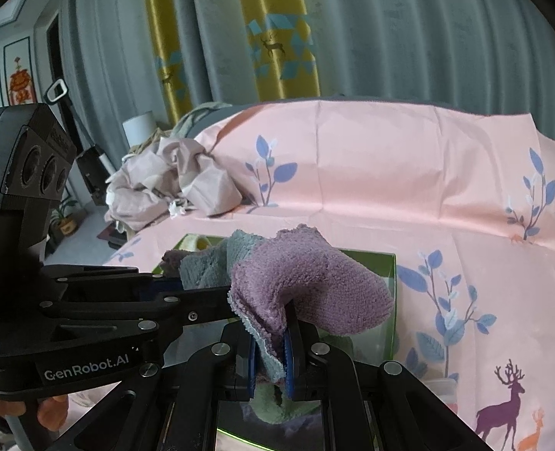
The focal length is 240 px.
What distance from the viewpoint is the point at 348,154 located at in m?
0.41

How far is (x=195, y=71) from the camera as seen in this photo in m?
0.77

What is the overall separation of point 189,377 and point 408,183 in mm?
439

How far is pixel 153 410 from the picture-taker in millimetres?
45

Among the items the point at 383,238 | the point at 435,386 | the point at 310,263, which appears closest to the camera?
the point at 310,263

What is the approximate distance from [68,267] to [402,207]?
48.2cm

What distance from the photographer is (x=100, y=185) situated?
98.0cm

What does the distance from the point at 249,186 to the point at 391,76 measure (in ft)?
2.09

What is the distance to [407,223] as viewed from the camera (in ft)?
1.23

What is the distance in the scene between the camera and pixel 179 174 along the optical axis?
0.47 m

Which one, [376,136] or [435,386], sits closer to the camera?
[435,386]

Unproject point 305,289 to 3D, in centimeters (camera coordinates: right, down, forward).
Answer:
(1.1, 2.6, 9.4)

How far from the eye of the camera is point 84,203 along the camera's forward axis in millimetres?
1798

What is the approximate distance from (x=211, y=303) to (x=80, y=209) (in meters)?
2.46

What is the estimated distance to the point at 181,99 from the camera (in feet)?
2.98

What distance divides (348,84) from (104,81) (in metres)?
1.33

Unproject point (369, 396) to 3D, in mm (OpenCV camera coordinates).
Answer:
(31, 54, 58)

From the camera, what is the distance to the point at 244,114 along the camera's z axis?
0.48 metres

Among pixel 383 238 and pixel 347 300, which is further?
pixel 383 238

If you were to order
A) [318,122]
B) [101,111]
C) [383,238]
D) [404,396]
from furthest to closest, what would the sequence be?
[101,111], [318,122], [383,238], [404,396]

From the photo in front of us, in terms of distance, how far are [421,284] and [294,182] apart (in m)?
0.31

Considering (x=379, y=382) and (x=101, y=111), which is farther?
(x=101, y=111)

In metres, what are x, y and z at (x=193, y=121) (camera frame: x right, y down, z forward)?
(-0.229, -0.294, 0.588)
